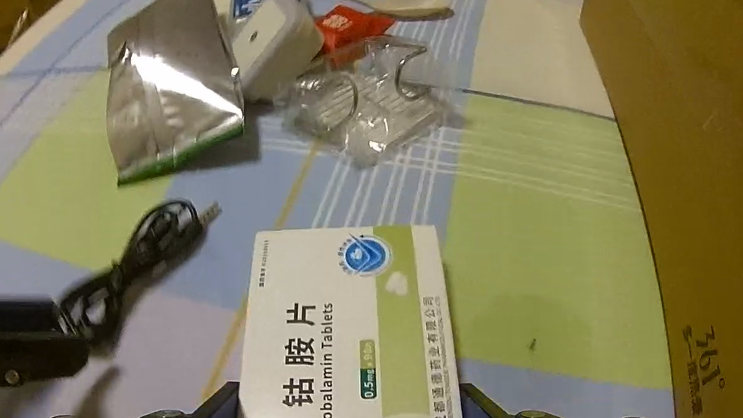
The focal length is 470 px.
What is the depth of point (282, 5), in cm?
24.7
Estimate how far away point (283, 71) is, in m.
0.26
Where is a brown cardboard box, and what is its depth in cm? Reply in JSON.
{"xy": [736, 221], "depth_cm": 11.9}
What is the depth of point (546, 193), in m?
0.22
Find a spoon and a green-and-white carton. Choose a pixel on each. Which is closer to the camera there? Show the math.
Spoon: pixel (416, 3), depth ≈ 32.0 cm
Green-and-white carton: pixel (350, 388), depth ≈ 12.3 cm
Depths: 12.3 < 32.0
Closer: green-and-white carton
